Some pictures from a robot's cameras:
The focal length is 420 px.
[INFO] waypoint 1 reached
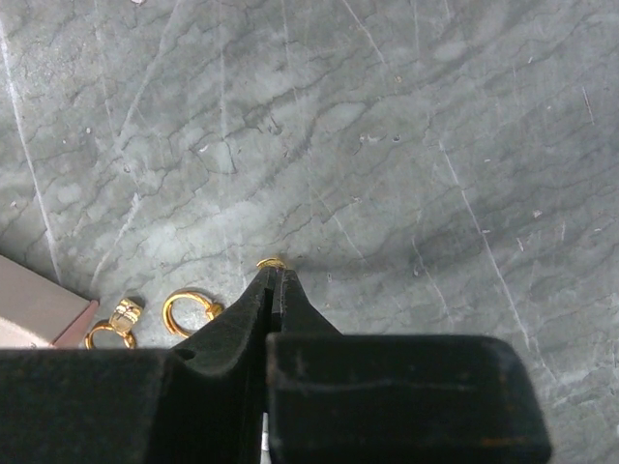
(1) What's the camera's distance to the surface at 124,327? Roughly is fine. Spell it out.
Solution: seventeen centimetres
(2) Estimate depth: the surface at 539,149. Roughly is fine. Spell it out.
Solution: fourteen centimetres
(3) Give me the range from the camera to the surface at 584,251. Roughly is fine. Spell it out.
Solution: fifteen centimetres
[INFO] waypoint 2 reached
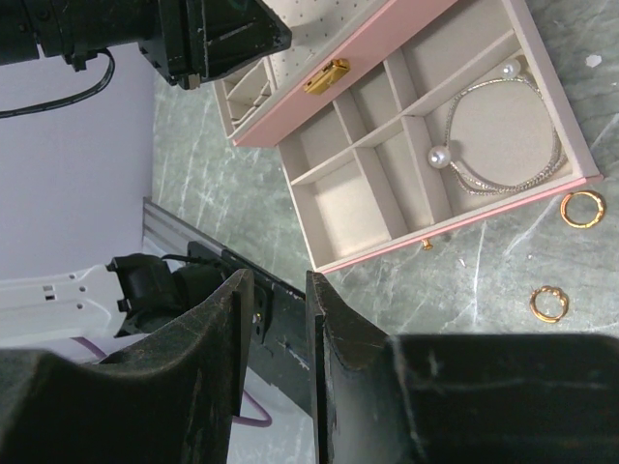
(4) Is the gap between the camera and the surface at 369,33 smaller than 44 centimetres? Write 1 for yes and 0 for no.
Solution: 1
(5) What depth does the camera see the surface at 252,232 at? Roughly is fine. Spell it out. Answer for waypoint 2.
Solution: forty-nine centimetres
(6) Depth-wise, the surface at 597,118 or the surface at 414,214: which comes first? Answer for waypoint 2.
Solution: the surface at 597,118
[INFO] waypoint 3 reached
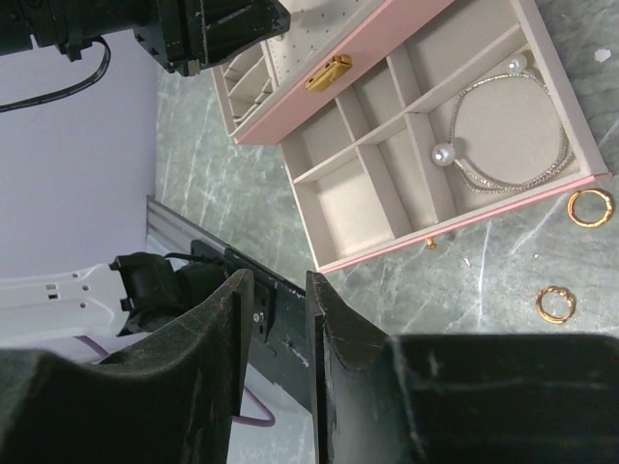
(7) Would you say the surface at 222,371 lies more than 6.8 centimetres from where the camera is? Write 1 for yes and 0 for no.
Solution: 1
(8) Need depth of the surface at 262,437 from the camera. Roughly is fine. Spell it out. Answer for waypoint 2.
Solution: fifty-one centimetres
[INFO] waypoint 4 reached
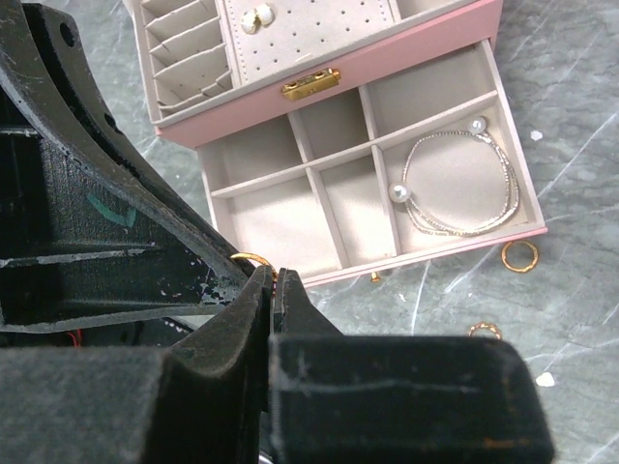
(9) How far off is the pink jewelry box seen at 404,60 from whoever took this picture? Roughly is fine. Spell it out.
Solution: twenty-six centimetres
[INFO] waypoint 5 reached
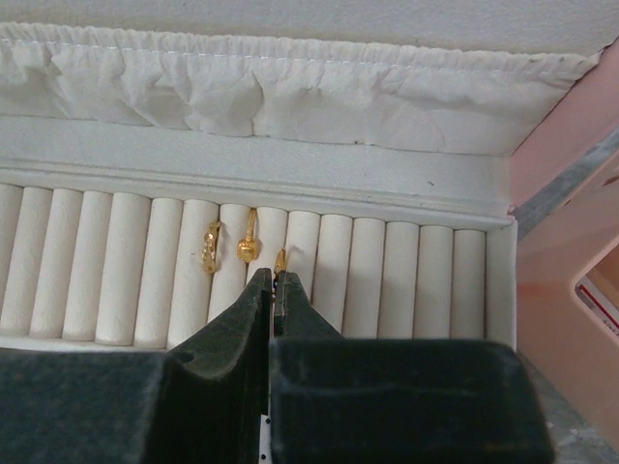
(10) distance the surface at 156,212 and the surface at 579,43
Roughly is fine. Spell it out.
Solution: fifteen centimetres
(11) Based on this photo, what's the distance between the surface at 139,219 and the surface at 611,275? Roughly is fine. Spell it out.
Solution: twenty-three centimetres
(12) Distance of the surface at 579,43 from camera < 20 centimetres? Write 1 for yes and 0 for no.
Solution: 1
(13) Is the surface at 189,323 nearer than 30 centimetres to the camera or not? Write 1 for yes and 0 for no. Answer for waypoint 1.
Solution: 1
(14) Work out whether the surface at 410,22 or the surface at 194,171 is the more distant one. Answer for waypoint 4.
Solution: the surface at 194,171
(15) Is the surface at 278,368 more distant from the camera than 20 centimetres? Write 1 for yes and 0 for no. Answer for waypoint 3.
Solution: 1
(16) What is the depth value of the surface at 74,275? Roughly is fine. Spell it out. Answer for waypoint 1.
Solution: sixteen centimetres
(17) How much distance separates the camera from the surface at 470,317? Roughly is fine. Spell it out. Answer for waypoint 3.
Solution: thirty centimetres
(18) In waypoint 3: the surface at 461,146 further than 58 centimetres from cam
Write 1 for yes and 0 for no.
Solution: 0
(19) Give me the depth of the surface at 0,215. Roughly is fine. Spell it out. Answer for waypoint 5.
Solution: sixteen centimetres
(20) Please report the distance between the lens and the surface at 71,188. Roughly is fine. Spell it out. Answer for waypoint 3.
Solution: sixty-five centimetres
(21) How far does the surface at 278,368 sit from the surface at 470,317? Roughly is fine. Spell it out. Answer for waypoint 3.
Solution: twenty-five centimetres
